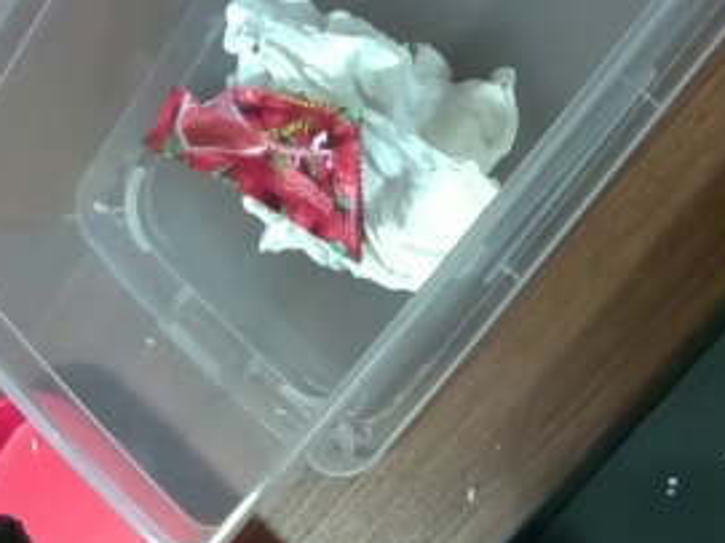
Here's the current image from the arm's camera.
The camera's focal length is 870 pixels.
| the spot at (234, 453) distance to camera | 14 in |
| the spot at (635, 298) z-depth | 13 in |
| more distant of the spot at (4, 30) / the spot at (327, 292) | The spot at (327, 292) |
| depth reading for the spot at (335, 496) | 15 in |
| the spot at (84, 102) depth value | 15 in |
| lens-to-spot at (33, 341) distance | 13 in |
